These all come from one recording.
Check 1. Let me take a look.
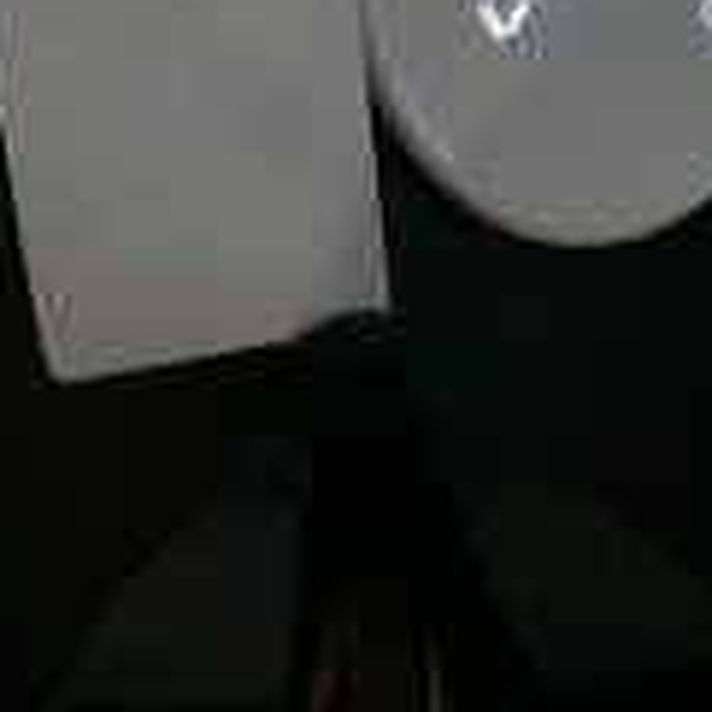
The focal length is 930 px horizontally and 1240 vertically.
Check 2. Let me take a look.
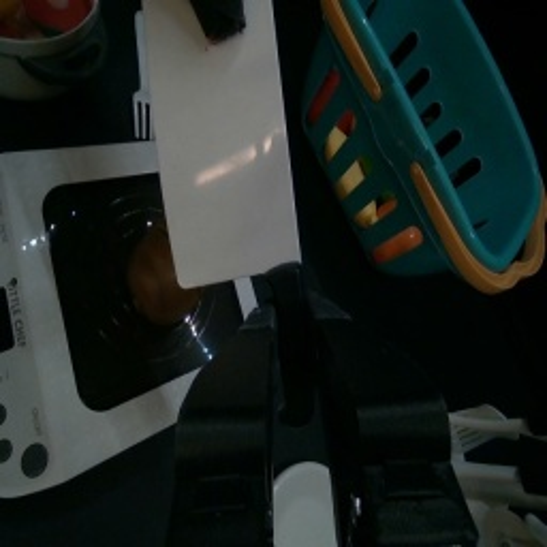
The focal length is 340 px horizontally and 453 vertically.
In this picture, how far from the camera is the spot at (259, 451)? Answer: 7.0 centimetres
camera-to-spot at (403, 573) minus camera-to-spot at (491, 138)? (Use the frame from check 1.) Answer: -2.9 centimetres
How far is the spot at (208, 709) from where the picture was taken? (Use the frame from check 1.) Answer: 7.4 centimetres
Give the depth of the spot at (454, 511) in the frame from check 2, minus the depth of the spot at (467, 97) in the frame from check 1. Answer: -8.5 centimetres
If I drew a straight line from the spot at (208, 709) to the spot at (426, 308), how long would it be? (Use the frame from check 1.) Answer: 9.6 centimetres
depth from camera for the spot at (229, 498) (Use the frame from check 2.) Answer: 6.8 centimetres
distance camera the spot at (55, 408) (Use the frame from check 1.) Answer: 15.5 centimetres
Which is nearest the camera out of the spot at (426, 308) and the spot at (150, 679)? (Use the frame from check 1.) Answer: The spot at (150, 679)
